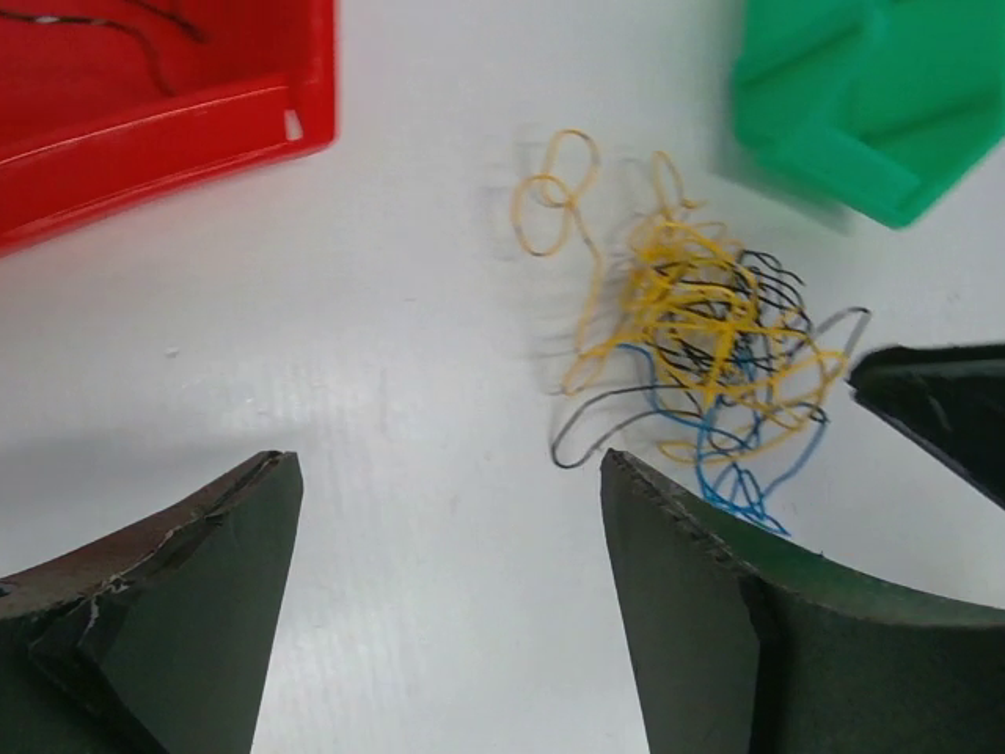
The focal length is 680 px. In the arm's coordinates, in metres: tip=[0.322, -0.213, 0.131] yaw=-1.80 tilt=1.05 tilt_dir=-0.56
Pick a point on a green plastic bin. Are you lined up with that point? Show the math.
Green plastic bin: at (928, 117)
Where the gripper would land if it went straight down: (303, 457)
Offset right in the image ≈ 0.330 m
Offset up in the image ≈ 0.184 m
Image right, in the arm's axes = (cos(yaw), sin(yaw)) = (cos(-1.80), sin(-1.80)) = (-0.227, -0.974)
Image up, in the arm's axes = (-sin(yaw), cos(yaw)) = (0.974, -0.227)
Move = offset right × image right + offset up × image up = 0.330 × (-0.227, -0.974) + 0.184 × (0.974, -0.227) = (0.104, -0.363) m
Goal = tip + move = (0.322, -0.213) + (0.104, -0.363) = (0.426, -0.576) m
Distance to move = √(0.104² + (-0.363)²) = 0.378 m
Lined up (within 0.02 m)? 0.378 ≥ 0.02, so no
